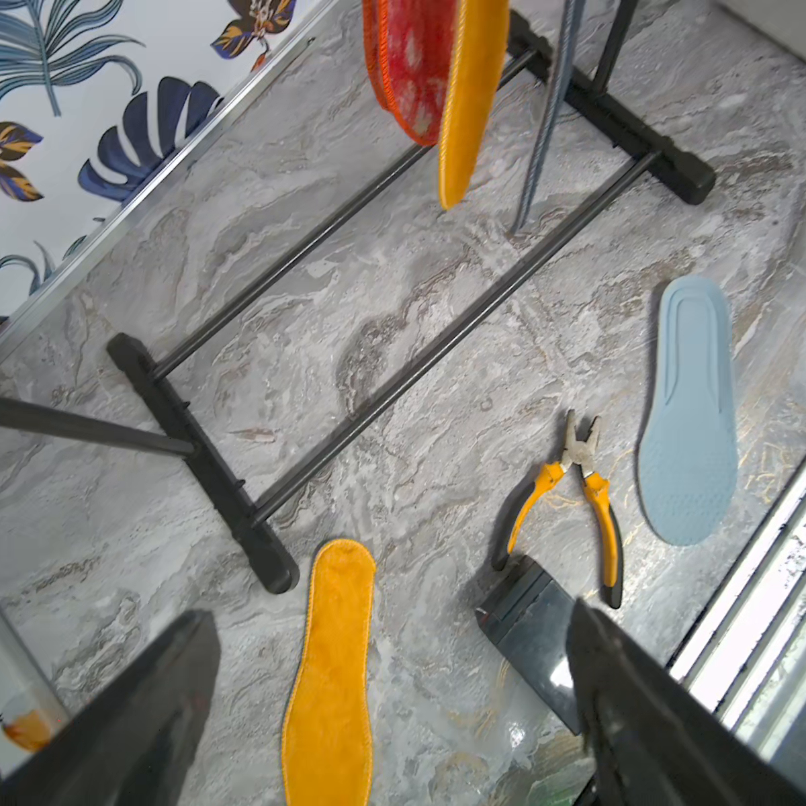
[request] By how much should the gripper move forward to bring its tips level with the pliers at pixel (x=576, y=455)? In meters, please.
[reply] Approx. 0.282 m.
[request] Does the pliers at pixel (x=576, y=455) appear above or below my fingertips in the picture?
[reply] Above.
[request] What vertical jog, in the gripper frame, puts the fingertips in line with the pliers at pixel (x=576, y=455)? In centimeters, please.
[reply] Down: 15.8 cm.
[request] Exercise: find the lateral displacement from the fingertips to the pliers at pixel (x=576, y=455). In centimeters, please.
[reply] Right: 16.9 cm.
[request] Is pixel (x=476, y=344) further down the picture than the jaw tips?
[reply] No.
